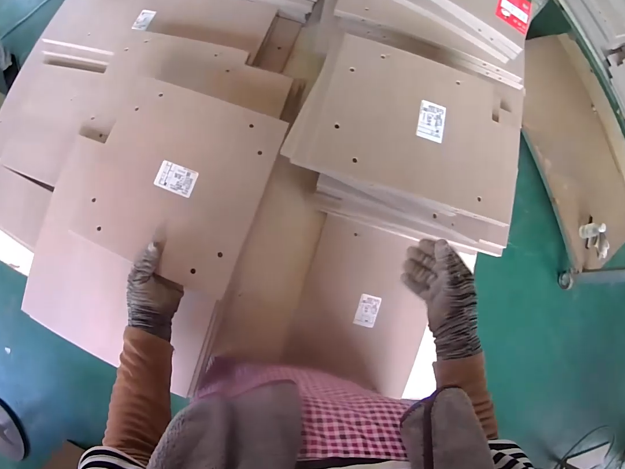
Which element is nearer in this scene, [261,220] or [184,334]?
[184,334]

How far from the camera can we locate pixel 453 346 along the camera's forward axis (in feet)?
1.312

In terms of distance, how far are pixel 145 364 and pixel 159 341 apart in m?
0.040

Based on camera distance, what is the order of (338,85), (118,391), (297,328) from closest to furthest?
1. (118,391)
2. (338,85)
3. (297,328)

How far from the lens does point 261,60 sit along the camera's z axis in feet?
2.242

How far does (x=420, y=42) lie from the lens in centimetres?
59.7

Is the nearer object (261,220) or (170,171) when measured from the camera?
(170,171)

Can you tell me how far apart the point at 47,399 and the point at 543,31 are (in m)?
3.087

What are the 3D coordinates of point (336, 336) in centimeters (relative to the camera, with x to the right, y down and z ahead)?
(4.7, 19.3, 65.4)

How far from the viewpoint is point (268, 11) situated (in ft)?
2.193

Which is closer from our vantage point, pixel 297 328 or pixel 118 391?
pixel 118 391

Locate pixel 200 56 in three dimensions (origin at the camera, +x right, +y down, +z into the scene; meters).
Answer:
(-0.206, -0.326, 0.575)

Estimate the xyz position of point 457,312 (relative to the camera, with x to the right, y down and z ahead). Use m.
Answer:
(0.177, 0.100, 0.406)

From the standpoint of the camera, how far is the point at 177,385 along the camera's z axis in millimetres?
448

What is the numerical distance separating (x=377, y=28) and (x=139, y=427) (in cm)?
74.9

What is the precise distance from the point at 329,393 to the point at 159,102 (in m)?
0.475

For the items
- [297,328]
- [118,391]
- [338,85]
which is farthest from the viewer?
[297,328]

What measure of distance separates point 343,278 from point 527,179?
1263 millimetres

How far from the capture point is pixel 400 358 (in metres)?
0.659

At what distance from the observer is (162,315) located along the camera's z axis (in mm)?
462

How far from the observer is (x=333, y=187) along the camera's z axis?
0.534 m

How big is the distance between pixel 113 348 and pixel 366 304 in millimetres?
451

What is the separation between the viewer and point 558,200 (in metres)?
1.322
